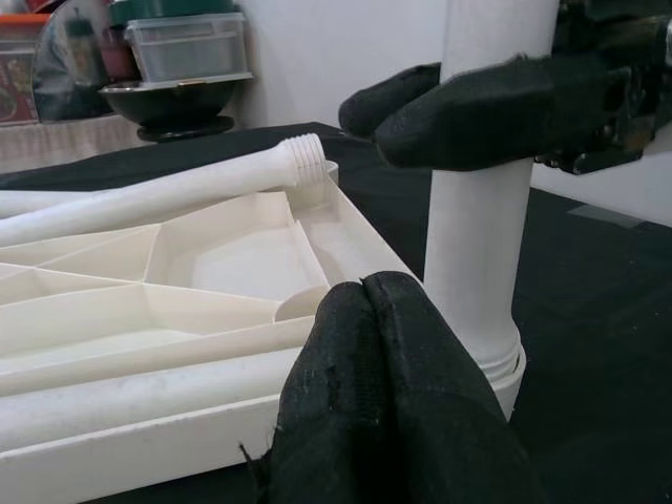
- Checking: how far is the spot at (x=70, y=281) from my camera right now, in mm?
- 234 millimeters.
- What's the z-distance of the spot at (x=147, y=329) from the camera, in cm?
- 22.2 centimeters.
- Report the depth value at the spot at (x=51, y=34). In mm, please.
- 1081 millimeters.
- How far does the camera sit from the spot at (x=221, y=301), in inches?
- 8.2 inches.
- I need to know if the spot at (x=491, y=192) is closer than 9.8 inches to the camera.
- Yes.
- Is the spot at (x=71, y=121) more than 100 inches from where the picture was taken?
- No.
